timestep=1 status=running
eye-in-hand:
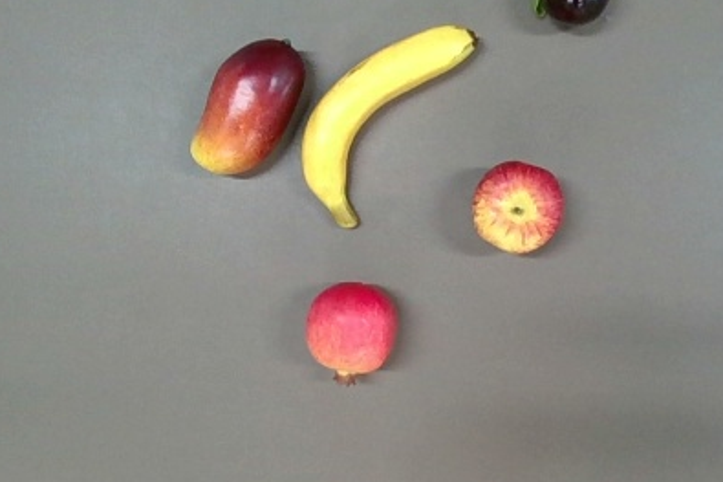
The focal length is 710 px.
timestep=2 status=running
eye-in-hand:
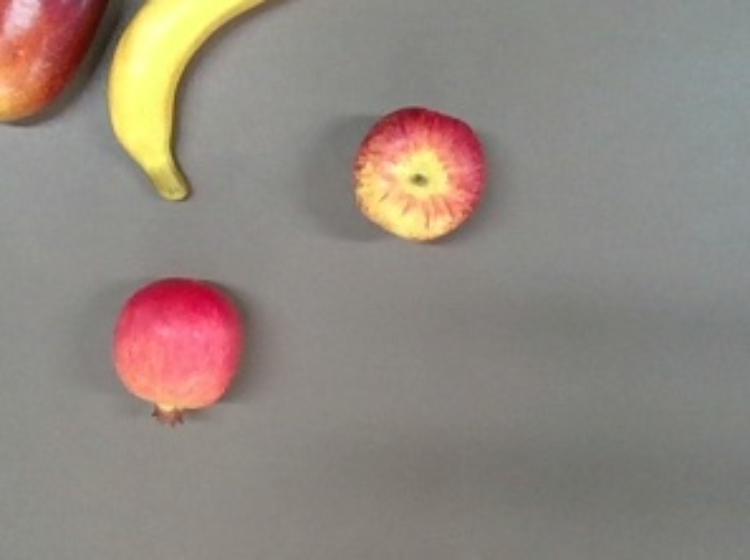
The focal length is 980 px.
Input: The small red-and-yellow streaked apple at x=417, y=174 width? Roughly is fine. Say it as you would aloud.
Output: Seven centimetres.
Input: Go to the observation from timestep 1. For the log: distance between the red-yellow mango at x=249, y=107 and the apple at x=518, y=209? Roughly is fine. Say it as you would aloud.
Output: Twenty-three centimetres.
